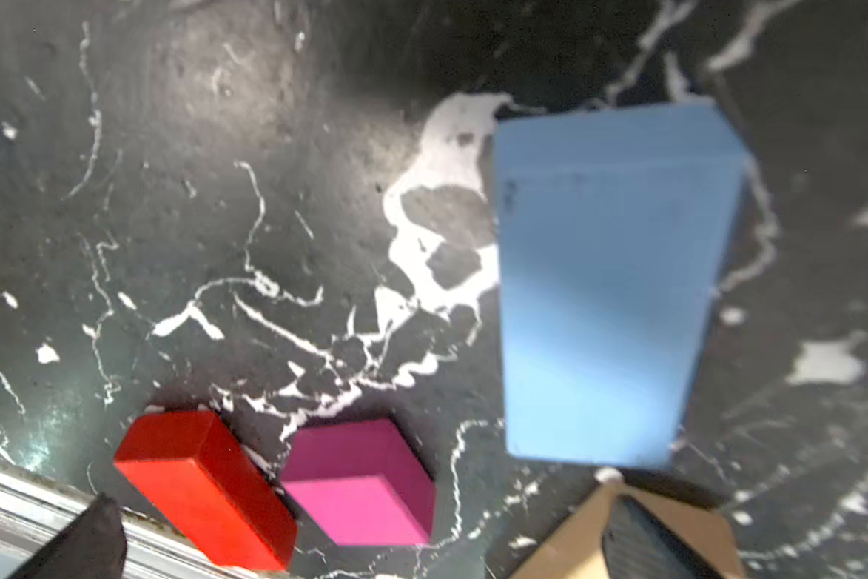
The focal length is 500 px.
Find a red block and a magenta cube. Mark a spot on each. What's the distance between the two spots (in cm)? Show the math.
Red block: pixel (182, 460), depth: about 13.1 cm
Magenta cube: pixel (354, 476), depth: about 11.7 cm
Difference in the image plane: about 4.6 cm
Depth difference = 13.1 - 11.7 = 1.4 cm
Total distance = sqrt(difference in the image plane^2 + depth difference^2) = sqrt(4.6^2 + 1.4^2) = 4.8 cm
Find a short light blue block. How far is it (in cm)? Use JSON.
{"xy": [616, 186], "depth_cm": 6.2}
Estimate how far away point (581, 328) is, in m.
0.077
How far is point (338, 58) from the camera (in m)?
0.075
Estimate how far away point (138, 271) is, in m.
0.113
